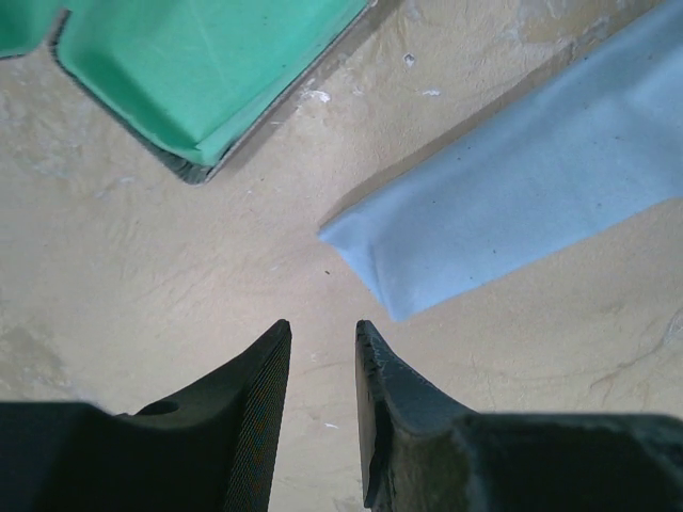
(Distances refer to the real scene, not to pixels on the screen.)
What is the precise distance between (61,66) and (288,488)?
0.306 meters

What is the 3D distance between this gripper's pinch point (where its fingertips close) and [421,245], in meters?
0.059

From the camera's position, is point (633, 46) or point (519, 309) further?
point (519, 309)

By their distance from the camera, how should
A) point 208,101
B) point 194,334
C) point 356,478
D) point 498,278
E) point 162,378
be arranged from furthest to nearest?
1. point 356,478
2. point 162,378
3. point 194,334
4. point 498,278
5. point 208,101

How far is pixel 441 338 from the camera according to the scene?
0.208 metres

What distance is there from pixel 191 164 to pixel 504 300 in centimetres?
14.6

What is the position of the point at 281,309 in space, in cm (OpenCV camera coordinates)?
(-3.3, 2.6, 21.2)

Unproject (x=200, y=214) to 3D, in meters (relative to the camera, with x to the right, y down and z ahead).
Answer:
(-0.066, -0.020, 0.186)

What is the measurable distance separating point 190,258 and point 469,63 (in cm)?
14.8

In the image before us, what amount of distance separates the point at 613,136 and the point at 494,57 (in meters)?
0.051

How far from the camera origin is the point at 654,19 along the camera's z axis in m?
0.122

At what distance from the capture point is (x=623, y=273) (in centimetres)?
17.3

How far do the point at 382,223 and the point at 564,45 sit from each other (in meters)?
0.087

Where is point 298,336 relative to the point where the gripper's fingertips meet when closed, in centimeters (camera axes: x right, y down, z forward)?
(-1.8, 1.6, 7.3)

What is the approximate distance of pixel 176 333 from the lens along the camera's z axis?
234 mm

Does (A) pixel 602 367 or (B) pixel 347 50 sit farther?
(A) pixel 602 367

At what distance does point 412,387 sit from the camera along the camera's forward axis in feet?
0.286

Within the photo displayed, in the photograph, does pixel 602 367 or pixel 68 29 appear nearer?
pixel 68 29

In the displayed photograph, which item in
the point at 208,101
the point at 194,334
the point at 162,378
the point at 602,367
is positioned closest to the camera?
the point at 208,101

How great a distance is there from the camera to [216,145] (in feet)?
0.505

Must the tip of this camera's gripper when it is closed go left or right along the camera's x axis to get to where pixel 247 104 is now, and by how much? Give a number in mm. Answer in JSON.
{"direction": "left", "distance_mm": 26}

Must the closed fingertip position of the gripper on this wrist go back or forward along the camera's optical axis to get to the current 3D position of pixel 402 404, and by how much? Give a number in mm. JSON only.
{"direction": "back", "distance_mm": 72}

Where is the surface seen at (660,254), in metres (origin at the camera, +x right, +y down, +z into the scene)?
(0.126, -0.002, 0.165)

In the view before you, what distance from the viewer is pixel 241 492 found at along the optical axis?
0.071m

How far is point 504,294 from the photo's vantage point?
7.39 inches

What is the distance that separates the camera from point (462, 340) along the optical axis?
20.7 cm

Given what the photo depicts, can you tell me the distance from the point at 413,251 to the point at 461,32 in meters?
0.085
